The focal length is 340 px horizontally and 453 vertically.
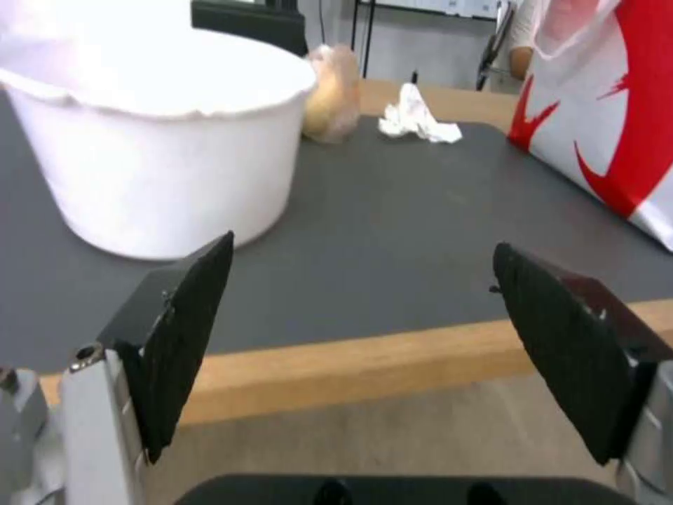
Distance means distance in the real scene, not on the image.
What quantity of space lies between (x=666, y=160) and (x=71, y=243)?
54.5 centimetres

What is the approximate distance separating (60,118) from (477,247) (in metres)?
0.320

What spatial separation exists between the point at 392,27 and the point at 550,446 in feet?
9.572

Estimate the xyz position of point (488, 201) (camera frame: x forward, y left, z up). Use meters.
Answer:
(0.396, -0.180, 0.043)

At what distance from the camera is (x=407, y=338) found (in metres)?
0.225

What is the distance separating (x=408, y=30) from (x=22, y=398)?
3639 mm

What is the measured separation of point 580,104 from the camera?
0.416m

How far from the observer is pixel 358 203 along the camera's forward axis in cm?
35.1

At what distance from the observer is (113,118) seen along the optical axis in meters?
0.176

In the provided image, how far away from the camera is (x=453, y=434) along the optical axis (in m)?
1.155

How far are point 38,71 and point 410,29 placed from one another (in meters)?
3.479

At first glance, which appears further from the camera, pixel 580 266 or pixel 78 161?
pixel 580 266

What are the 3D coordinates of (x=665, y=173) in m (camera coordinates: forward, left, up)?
(0.342, -0.337, 0.058)

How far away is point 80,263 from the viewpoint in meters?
0.242

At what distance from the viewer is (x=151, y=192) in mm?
204

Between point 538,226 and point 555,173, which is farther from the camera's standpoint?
point 555,173

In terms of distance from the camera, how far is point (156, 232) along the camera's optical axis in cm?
22.0

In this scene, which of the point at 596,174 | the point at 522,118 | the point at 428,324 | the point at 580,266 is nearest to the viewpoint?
the point at 428,324

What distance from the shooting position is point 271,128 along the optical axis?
8.78 inches

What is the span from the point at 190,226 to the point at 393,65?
11.401ft

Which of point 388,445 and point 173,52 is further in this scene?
point 388,445

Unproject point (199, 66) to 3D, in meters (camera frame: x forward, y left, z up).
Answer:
(0.361, 0.144, 0.147)

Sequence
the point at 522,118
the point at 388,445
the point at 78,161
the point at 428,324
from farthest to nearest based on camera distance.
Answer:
the point at 388,445 → the point at 522,118 → the point at 428,324 → the point at 78,161
